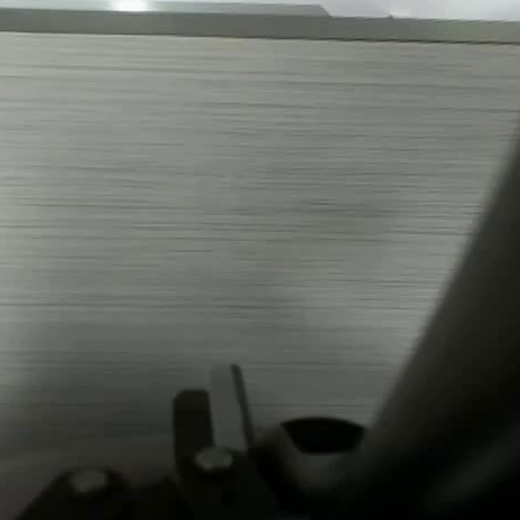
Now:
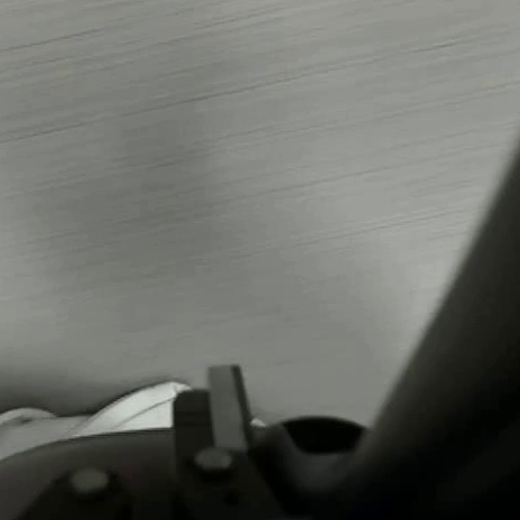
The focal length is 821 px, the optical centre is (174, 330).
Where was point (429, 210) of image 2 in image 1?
hidden
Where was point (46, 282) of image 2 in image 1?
out of view
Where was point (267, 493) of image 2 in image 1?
on the gripper
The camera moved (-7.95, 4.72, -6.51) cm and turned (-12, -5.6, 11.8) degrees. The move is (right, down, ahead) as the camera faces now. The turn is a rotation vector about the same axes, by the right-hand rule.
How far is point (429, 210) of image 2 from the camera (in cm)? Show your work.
Match in image 1: hidden, so can't triangulate
Depth ≈ 46.1 cm
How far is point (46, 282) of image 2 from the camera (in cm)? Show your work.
Match in image 1: out of view, so can't triangulate
Depth ≈ 47.5 cm
